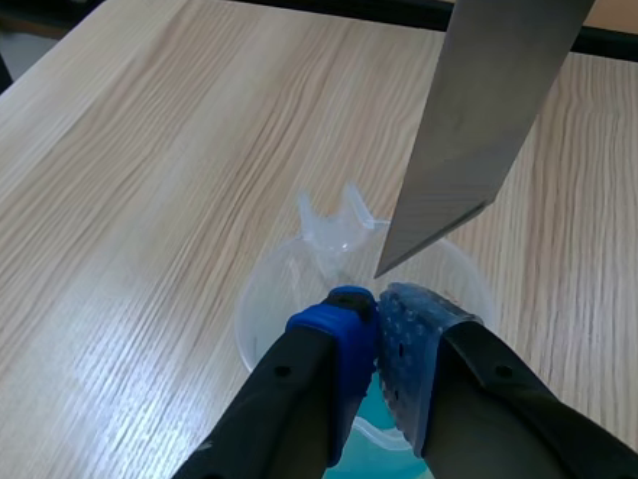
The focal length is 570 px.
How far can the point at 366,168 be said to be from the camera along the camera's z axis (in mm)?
392

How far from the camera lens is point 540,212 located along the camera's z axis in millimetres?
362

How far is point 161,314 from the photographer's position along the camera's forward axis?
1.020 ft

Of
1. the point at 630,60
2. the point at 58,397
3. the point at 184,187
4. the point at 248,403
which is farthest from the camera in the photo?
the point at 630,60

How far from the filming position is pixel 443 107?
0.107 meters

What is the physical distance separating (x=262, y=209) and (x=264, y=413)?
29.0 cm

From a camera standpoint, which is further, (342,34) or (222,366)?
(342,34)

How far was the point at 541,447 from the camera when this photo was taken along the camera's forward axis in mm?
72

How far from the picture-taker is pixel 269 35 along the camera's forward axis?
1.670 feet

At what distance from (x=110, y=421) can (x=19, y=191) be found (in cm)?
18.7

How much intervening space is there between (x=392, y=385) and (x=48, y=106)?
40.8 cm

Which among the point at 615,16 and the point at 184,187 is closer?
the point at 184,187

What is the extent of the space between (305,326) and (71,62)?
0.454 metres

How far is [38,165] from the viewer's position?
39.5cm

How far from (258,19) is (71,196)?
0.828 ft

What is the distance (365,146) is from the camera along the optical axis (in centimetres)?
40.7

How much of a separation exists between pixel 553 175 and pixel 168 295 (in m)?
0.263

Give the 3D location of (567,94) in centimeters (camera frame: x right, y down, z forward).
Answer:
(19.5, -11.3, 45.0)

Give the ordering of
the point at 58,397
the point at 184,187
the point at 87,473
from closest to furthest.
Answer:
the point at 87,473 → the point at 58,397 → the point at 184,187

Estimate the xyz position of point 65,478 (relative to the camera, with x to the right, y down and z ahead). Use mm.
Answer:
(-115, 108, 250)

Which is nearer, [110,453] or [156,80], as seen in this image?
[110,453]

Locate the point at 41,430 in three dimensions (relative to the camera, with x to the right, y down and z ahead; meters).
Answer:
(-0.133, 0.091, 0.266)

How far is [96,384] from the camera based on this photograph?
0.283 metres
